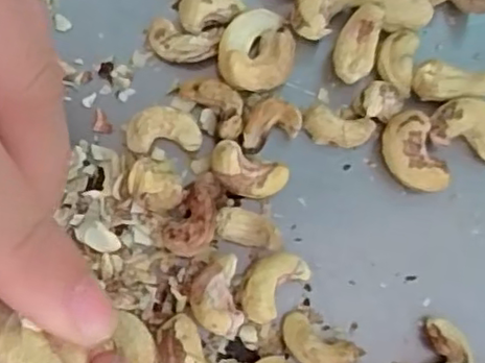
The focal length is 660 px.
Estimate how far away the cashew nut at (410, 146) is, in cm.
21.4
